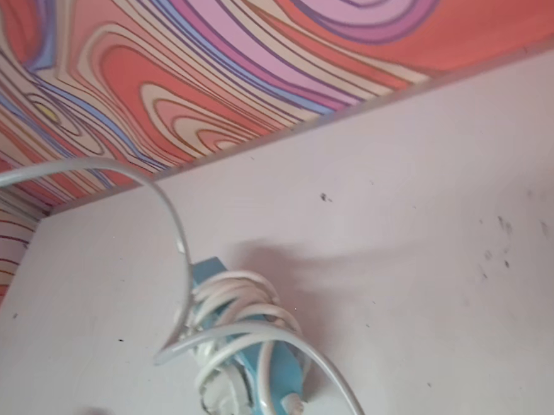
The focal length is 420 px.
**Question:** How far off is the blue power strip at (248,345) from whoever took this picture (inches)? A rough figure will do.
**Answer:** It's 11 in away.

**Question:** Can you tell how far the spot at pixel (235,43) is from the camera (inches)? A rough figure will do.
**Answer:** Around 20 in.

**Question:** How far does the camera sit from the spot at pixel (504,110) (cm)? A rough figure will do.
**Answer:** Depth: 36 cm.

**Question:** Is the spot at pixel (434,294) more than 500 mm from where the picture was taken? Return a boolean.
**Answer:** False

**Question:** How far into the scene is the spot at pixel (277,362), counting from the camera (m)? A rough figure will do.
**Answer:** About 0.29 m from the camera.

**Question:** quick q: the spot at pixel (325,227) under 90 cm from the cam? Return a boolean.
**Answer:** True

